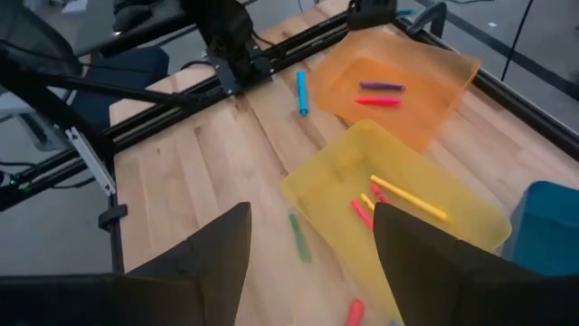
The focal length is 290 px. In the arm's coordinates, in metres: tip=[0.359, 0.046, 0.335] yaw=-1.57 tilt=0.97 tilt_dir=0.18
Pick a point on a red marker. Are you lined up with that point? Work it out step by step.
Red marker: pixel (356, 306)
Going straight down, the gripper lands at: (360, 319)
Error right in the picture ≈ -0.003 m
Error up in the picture ≈ 0.014 m
Picture right, in the arm's axes = (cos(yaw), sin(yaw)) = (cos(-1.57), sin(-1.57)) = (0.001, -1.000)
Picture up, in the arm's axes = (-sin(yaw), cos(yaw)) = (1.000, 0.001)
Move = error right × picture right + error up × picture up = -0.003 × (0.001, -1.000) + 0.014 × (1.000, 0.001) = (0.014, 0.003) m
Goal = tip + move = (0.359, 0.046) + (0.014, 0.003) = (0.373, 0.049) m
Distance to move = √(0.014² + 0.003²) = 0.014 m
Lined up (within 0.02 m)? 0.014 < 0.02, so yes
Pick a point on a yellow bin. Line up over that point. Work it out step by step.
Yellow bin: pixel (328, 181)
Going straight down, the gripper lands at: (360, 319)
Error right in the picture ≈ -0.028 m
Error up in the picture ≈ 0.215 m
Picture right, in the arm's axes = (cos(yaw), sin(yaw)) = (cos(-1.57), sin(-1.57)) = (0.001, -1.000)
Picture up, in the arm's axes = (-sin(yaw), cos(yaw)) = (1.000, 0.001)
Move = error right × picture right + error up × picture up = -0.028 × (0.001, -1.000) + 0.215 × (1.000, 0.001) = (0.215, 0.028) m
Goal = tip + move = (0.359, 0.046) + (0.215, 0.028) = (0.574, 0.074) m
Distance to move = √(0.215² + 0.028²) = 0.217 m
Lined up before the move (within 0.02 m)? 0.217 ≥ 0.02, so no
